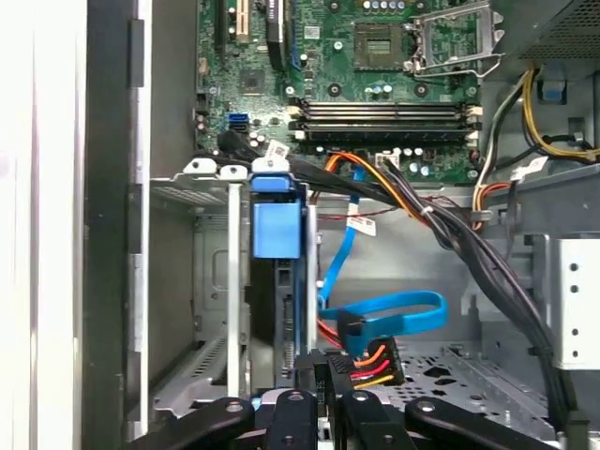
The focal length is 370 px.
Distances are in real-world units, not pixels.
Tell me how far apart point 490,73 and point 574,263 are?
0.21 m

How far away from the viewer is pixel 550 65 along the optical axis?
300 millimetres

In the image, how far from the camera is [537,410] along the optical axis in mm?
209

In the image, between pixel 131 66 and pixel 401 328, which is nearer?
pixel 131 66

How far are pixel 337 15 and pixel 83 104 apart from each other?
24.5cm

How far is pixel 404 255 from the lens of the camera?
33.5cm

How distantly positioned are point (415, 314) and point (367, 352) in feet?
0.10

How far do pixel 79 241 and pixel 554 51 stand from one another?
0.34 metres

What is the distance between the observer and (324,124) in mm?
313

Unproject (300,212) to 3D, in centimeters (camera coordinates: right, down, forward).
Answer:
(0.1, -0.8, 18.2)

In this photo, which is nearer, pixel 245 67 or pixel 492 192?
pixel 492 192

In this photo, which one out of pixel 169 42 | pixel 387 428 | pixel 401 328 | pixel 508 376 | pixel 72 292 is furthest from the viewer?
pixel 508 376

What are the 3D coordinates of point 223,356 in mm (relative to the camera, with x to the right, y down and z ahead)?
(-52, 90, 261)

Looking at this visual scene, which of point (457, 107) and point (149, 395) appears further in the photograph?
point (457, 107)

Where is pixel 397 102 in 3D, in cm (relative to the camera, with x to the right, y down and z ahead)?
(8.4, -10.7, 31.5)

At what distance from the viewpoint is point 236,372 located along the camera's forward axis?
180mm

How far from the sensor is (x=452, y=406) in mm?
109

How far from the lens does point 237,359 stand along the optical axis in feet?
0.59

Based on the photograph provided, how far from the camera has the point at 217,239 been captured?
333mm

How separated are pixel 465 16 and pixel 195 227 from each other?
11.76 inches

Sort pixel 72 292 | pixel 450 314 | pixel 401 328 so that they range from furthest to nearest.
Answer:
pixel 450 314 → pixel 401 328 → pixel 72 292

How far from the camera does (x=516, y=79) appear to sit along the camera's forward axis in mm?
323

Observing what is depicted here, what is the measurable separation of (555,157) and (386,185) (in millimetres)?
138
